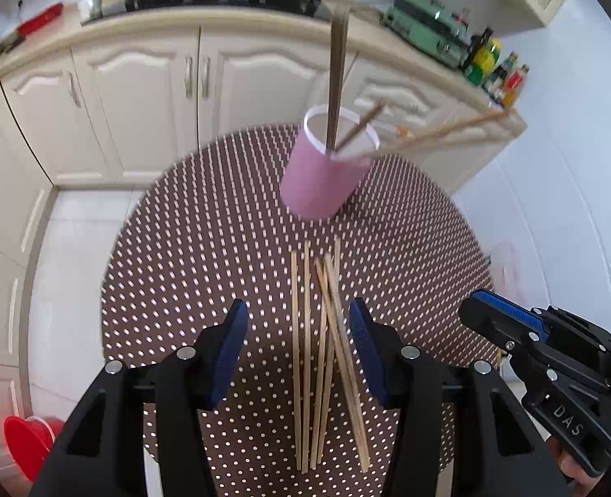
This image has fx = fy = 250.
camera to the surface at (435, 346) distance pls about 282 mm
Is the surface at (390, 243) out past 200 mm from the camera? yes
Find the distance between the surface at (326, 212) and the camera. about 292 mm
How far into the scene is the surface at (467, 291), counting from the camera? about 336 mm
Estimate, in the real 3D scene, the distance from the surface at (435, 351) to the surface at (390, 243). about 157 mm
Report the depth value at the surface at (225, 81). about 556 mm
